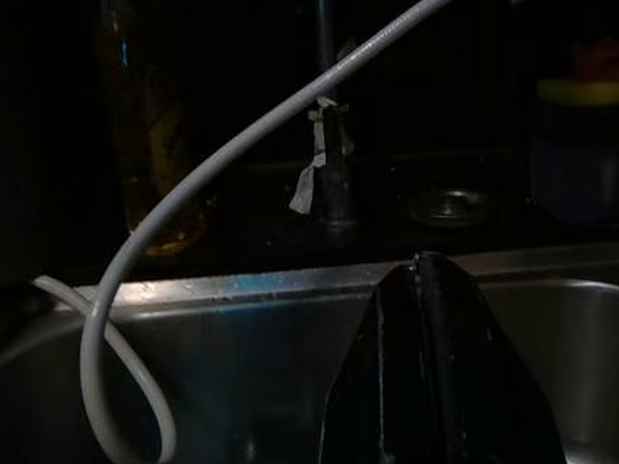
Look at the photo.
[request] Let me know the depth of the point at (x=92, y=393).
[A] 342 millimetres [B] 807 millimetres [C] 525 millimetres [D] 1239 millimetres
[reply] A
[request] What's the distance from my viewpoint to the point at (x=120, y=35)?
[A] 460 millimetres [B] 265 millimetres
[reply] A
[request] distance from camera to the point at (x=114, y=76)?
[A] 113 millimetres [B] 230 millimetres [C] 469 millimetres
[reply] C
[request] How far back from the lens is the point at (x=371, y=361)?
[A] 30 millimetres [B] 18 millimetres [C] 48 millimetres [D] 78 millimetres
[reply] D
[request] The point at (x=260, y=241) — depth?
[A] 314 millimetres [B] 941 millimetres [C] 1631 millimetres [D] 544 millimetres
[reply] D
[request] Under 800 millimetres from the camera, the point at (x=32, y=226)?
[A] Yes [B] No
[reply] A
[request] Along the viewing direction, how far away is the point at (x=40, y=222)?
[A] 121 millimetres [B] 245 millimetres [C] 499 millimetres
[reply] C
